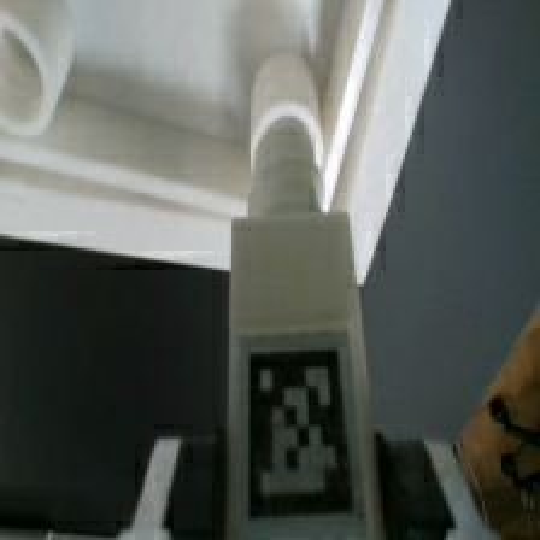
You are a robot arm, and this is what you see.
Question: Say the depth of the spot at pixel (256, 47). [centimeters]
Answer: The spot at pixel (256, 47) sits about 17.9 centimeters away.

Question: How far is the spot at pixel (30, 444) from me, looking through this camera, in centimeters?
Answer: Around 31.9 centimeters.

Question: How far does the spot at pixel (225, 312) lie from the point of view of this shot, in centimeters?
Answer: Close to 25.7 centimeters.

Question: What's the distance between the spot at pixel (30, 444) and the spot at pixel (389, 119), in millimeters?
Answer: Straight line: 320 millimeters.

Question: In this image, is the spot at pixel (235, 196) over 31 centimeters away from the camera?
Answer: No

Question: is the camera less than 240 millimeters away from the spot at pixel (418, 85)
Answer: Yes

